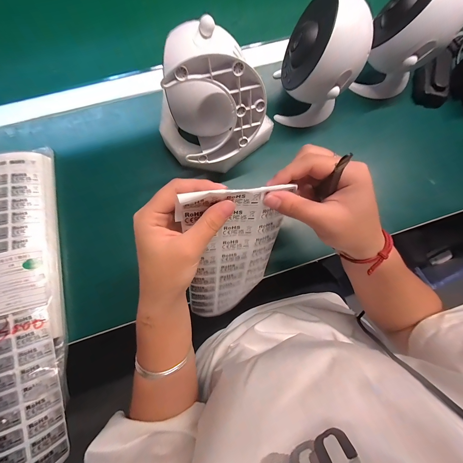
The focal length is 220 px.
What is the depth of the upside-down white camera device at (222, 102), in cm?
25.3
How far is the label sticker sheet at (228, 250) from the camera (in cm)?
24.8
